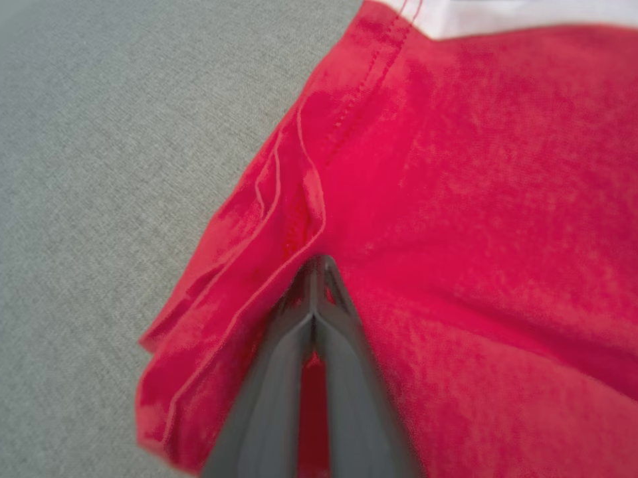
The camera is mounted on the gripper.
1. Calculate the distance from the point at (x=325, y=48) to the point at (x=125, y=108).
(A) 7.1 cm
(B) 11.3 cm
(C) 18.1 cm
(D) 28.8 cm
(B) 11.3 cm
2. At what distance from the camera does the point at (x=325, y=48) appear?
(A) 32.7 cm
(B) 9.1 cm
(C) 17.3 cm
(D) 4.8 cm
(C) 17.3 cm
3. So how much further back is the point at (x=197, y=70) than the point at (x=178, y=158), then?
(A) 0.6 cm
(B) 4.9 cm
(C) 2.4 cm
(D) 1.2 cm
(C) 2.4 cm
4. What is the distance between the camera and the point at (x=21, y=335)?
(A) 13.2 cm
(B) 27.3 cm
(A) 13.2 cm
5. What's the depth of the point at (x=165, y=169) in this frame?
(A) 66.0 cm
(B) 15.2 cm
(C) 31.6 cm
(B) 15.2 cm
